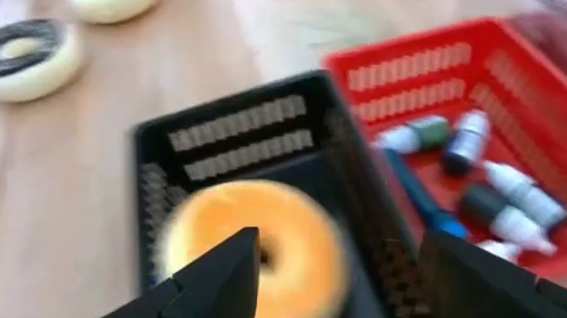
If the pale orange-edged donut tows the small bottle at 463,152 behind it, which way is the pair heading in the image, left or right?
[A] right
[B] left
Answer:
B
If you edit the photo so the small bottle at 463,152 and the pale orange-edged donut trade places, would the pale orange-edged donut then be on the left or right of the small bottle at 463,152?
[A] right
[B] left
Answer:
A
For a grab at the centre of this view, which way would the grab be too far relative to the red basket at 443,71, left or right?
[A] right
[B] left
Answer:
B
